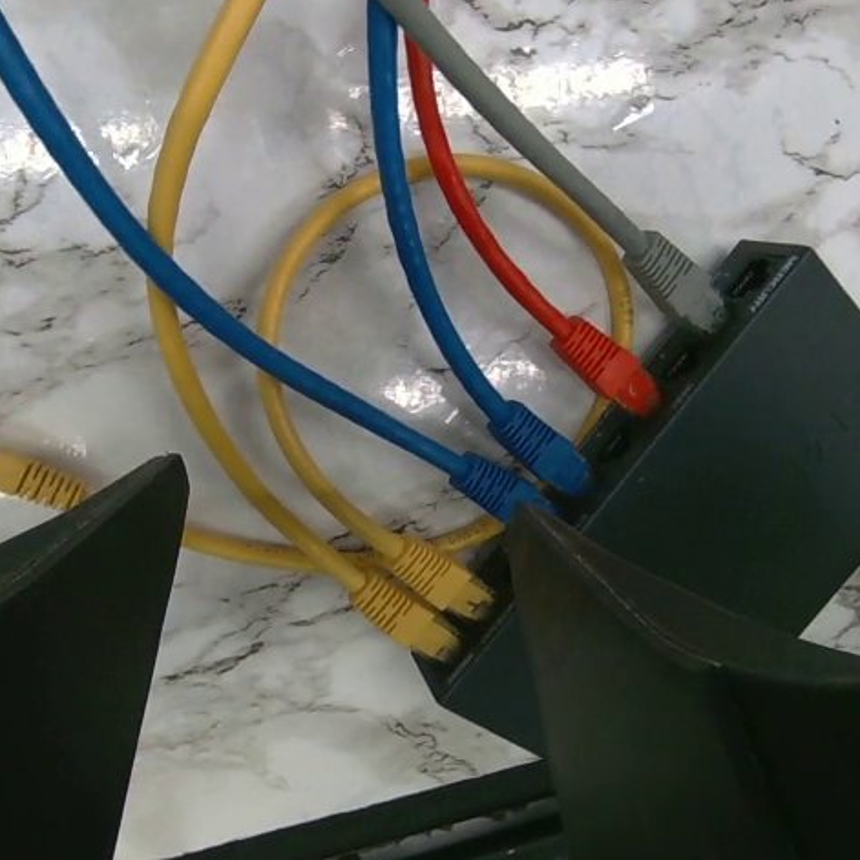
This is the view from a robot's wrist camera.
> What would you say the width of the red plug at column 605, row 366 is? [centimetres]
Close to 1.4 cm.
